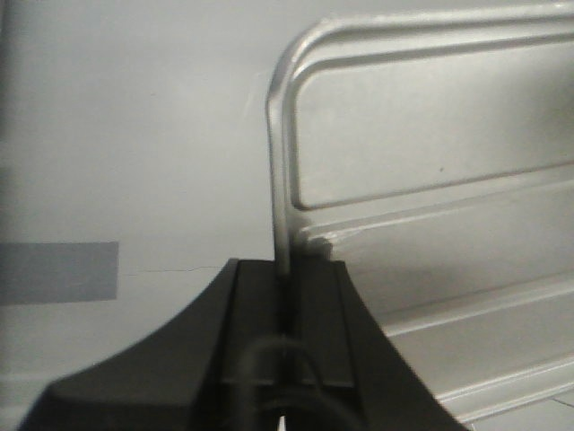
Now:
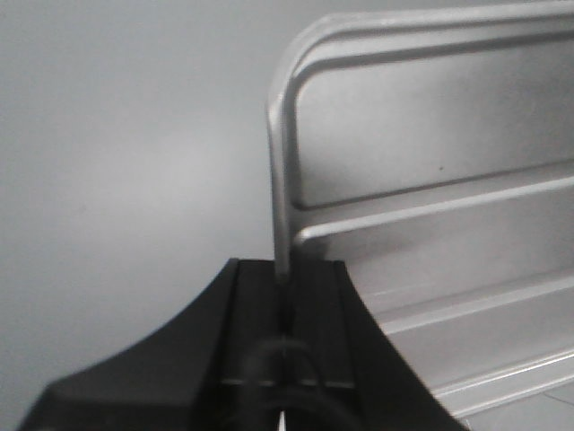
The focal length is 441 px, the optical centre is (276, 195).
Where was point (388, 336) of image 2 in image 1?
[390, 337]
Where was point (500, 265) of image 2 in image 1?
[502, 265]
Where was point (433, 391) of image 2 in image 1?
[435, 393]
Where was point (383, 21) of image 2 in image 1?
[382, 19]
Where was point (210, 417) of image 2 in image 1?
on the gripper
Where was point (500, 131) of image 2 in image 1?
[501, 130]
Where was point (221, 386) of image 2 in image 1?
on the gripper
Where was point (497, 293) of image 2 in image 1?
[499, 293]
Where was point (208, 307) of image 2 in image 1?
on the gripper
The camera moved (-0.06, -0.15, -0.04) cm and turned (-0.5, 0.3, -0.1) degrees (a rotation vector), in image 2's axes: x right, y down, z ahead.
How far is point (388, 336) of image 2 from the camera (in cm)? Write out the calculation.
Match in image 1: (390, 337)
Lens distortion: small
Corrected for the turn = (390, 337) rotated by (0.5, -0.3, 0.1) degrees = (387, 333)
Disparity in y = 333 - 336 = -3 px, too small to triangulate
Depth by eye ≈ 16.8 cm
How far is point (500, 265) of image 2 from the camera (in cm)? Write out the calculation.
Match in image 1: (502, 265)
Lens distortion: small
Corrected for the turn = (502, 265) rotated by (0.5, -0.3, 0.1) degrees = (499, 261)
Disparity in y = 261 - 265 = -4 px, too small to triangulate
Depth by eye ≈ 17.4 cm
